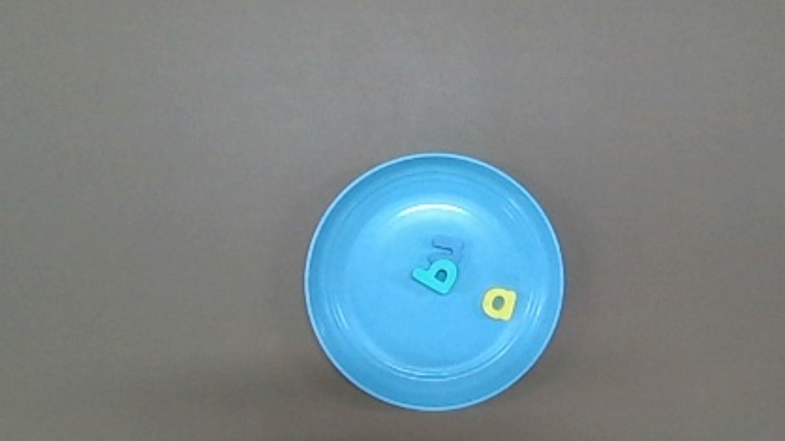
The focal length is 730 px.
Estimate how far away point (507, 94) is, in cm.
58.1
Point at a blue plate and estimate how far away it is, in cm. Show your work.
Location: (432, 263)
Edge pixels: (305, 282), (562, 282)
Size in pixels = 562 - 305 = 257 px
Actual size ≈ 19.7 cm
Depth = focal length × actual size / size in pixels = 730 × 19.7 / 257 = 56.0 cm
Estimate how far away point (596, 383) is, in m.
0.594
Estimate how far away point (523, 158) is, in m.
0.584
